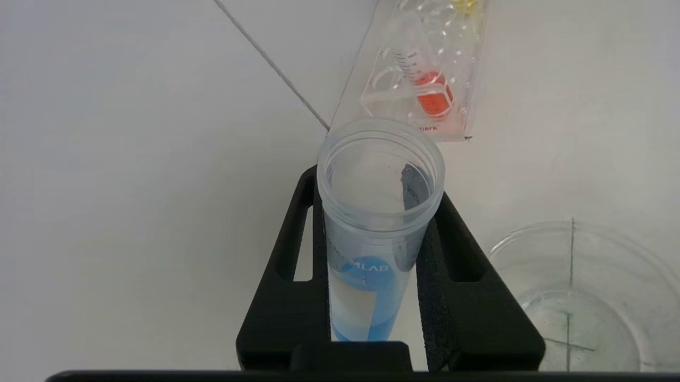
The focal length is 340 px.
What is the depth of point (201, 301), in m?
0.309
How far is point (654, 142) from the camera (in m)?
0.259
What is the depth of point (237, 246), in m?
0.341
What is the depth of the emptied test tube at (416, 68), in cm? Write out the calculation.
Physical size: about 2.8 cm
Edge pixels: (404, 74), (435, 61)
Size in pixels = sqrt((435 - 404)^2 + (74 - 61)^2) = 34 px
Depth = focal length * physical size / size in pixels = 340 * 2.8 / 34 = 28.0 cm
